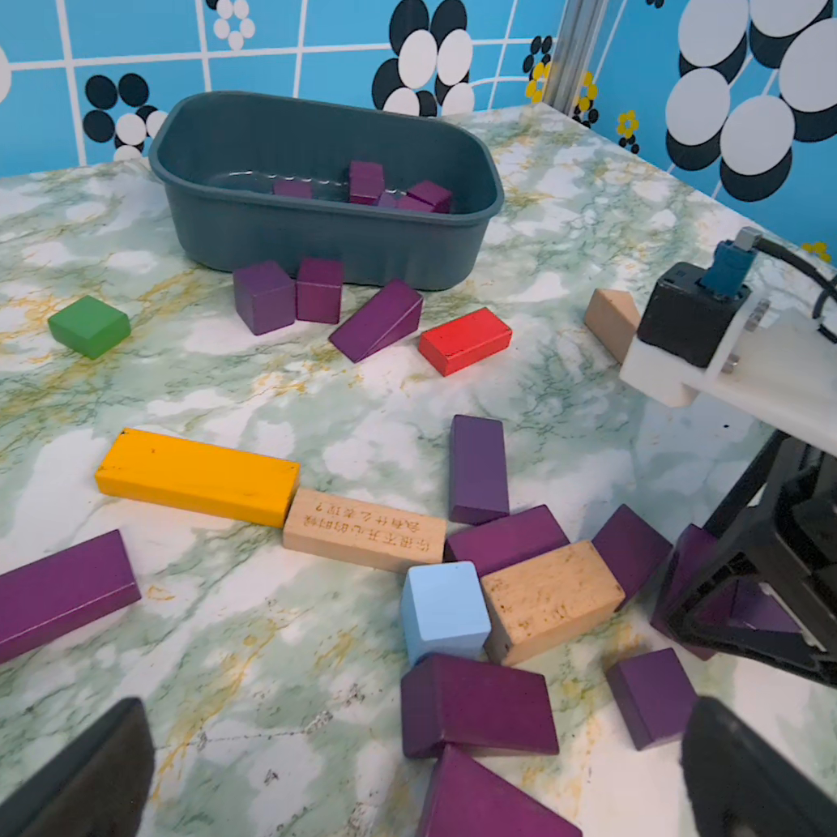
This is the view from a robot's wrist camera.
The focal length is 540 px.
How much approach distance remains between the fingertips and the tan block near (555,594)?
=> The tan block near (555,594) is 11.6 cm ahead.
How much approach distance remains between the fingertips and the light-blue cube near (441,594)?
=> The light-blue cube near (441,594) is 10.9 cm ahead.
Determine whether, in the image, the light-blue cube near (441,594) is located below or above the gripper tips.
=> The light-blue cube near (441,594) appears above the gripper tips in the image.
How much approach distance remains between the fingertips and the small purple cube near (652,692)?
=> The small purple cube near (652,692) is 9.3 cm ahead.
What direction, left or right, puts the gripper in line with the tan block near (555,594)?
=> Pretty sure it's right.
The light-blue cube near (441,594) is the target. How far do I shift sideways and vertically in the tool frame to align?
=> In the tool frame, pointing the fingers straight at the light-blue cube near (441,594) calls for a shift of 1.5 cm to the right and 7.6 cm down.
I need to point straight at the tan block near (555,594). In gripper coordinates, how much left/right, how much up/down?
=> To center the tan block near (555,594) on the tool axis, the gripper moves 6.5 cm to the right and 8.2 cm down.
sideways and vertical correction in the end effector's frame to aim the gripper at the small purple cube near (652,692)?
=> The sideways and vertical offset from the gripper's axis to the small purple cube near (652,692) is 10.3 cm to the right and 11.2 cm down.
